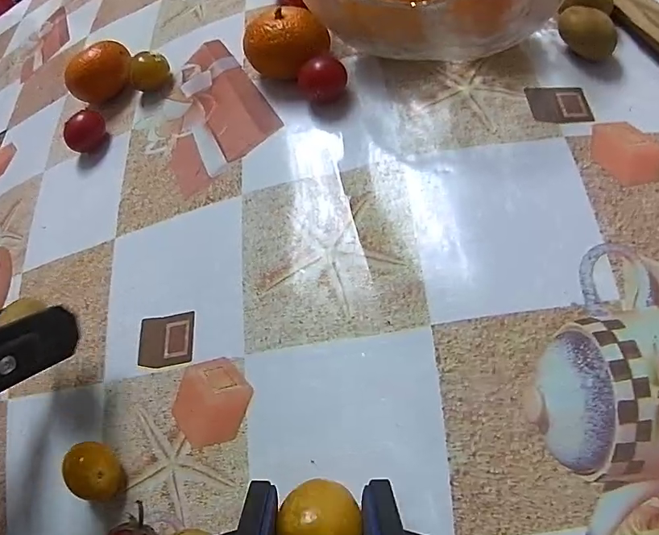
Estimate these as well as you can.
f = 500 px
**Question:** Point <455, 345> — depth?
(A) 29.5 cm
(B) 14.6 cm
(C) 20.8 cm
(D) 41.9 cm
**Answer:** B

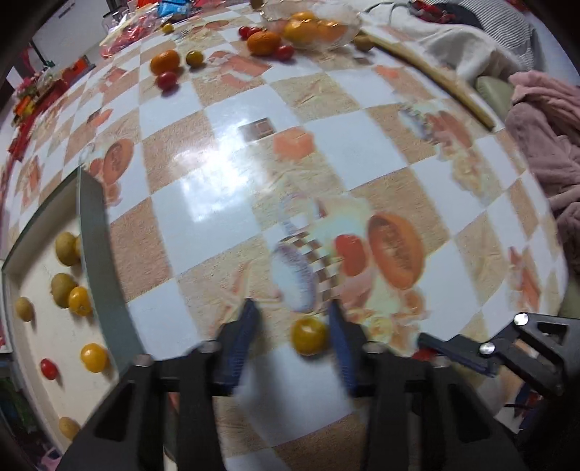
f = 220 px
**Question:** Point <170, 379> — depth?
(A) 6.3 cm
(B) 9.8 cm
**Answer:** A

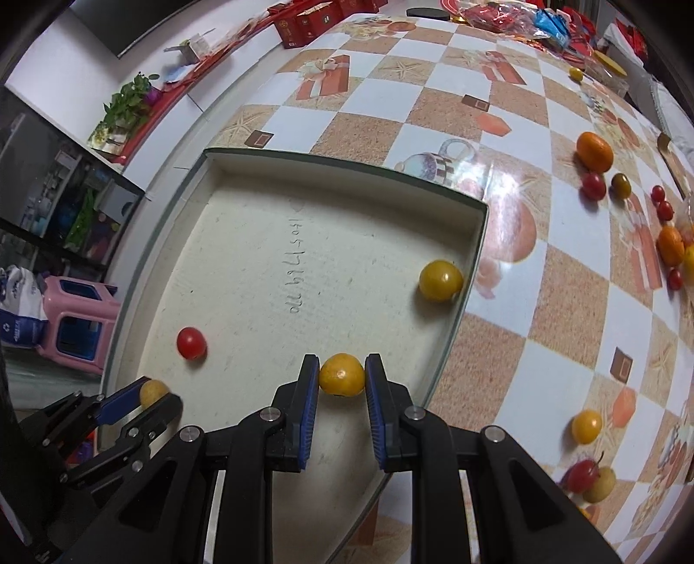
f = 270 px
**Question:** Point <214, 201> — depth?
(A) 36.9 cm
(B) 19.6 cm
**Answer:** B

